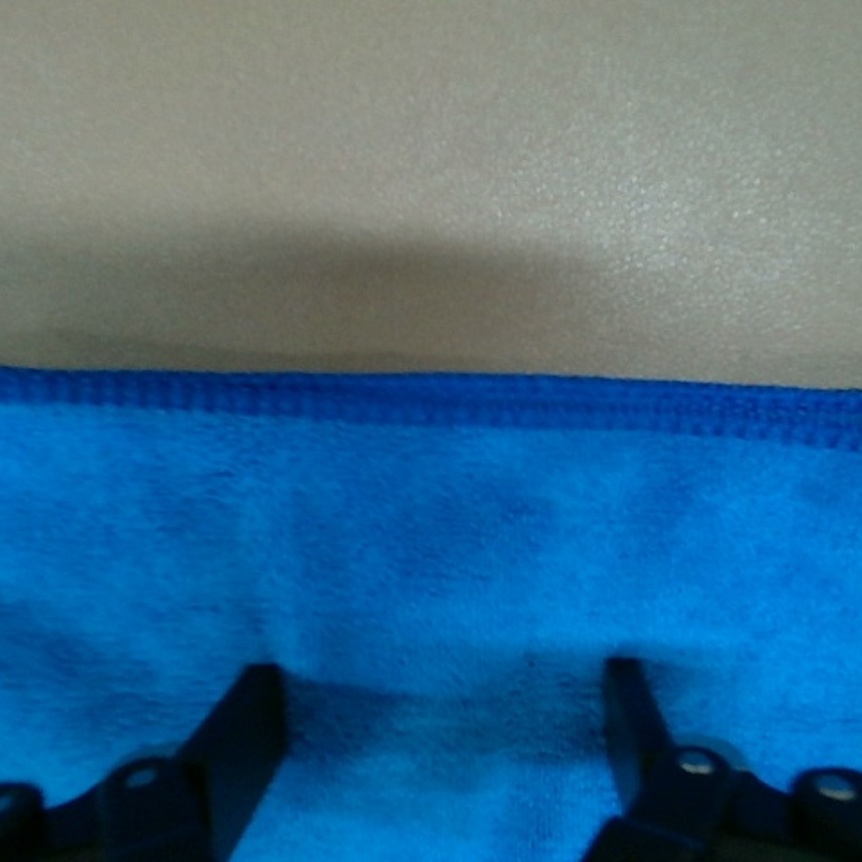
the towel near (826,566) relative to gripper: right by 78 mm, then up by 36 mm, then back by 22 mm
